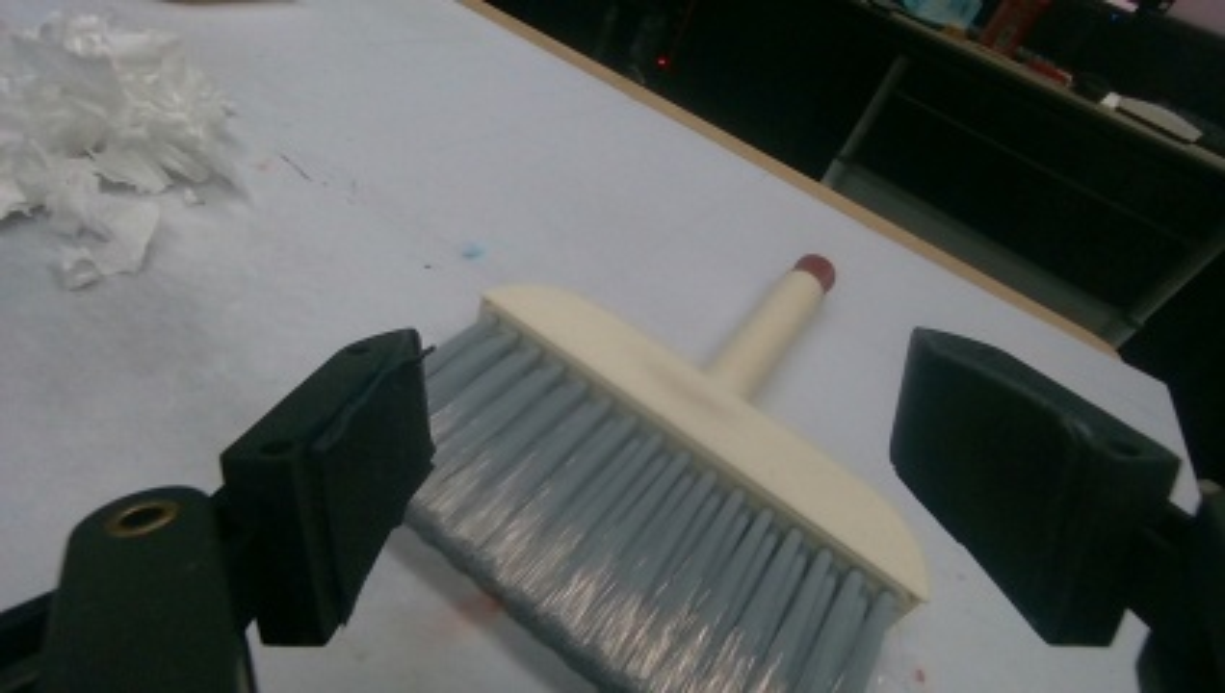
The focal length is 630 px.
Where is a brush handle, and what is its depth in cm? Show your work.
Position in the image: (755, 350)
Edges: (755, 309), (794, 338)
Size in the image = √((794 - 755)² + (338 - 309)²) = 49 px
Actual size ≈ 2.1 cm
Depth = focal length · actual size / size in the image = 630 · 2.1 / 49 = 27.0 cm
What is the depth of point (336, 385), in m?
0.078
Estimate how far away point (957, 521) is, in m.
0.085
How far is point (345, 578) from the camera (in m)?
0.071
